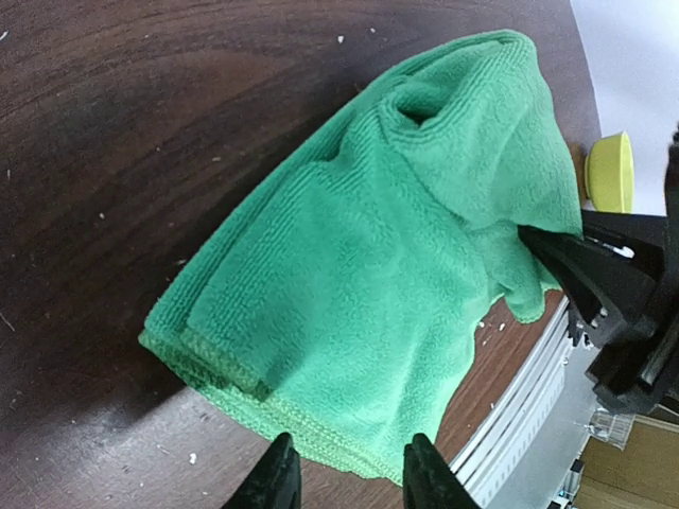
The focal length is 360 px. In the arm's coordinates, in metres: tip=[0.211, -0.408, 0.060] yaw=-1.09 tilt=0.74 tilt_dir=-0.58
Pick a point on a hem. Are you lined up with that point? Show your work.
Hem: pixel (319, 435)
Spot straight below the gripper: (303, 414)
Gap right in the image ≈ 0.007 m
Gap up in the image ≈ -0.012 m
Image right, in the arm's axes = (cos(yaw), sin(yaw)) = (cos(-1.09), sin(-1.09)) = (0.462, -0.887)
Image up, in the arm's axes = (-sin(yaw), cos(yaw)) = (0.887, 0.462)
Move = gap right · image right + gap up · image up = 0.007 · (0.462, -0.887) + (-0.012) · (0.887, 0.462) = (-0.007, -0.012) m
New position = tip + move = (0.211, -0.408) + (-0.007, -0.012) = (0.204, -0.420) m
Distance to move = √((-0.007)² + (-0.012)²) = 0.014 m
Lined up (within 0.02 m)? 0.014 < 0.02, so yes
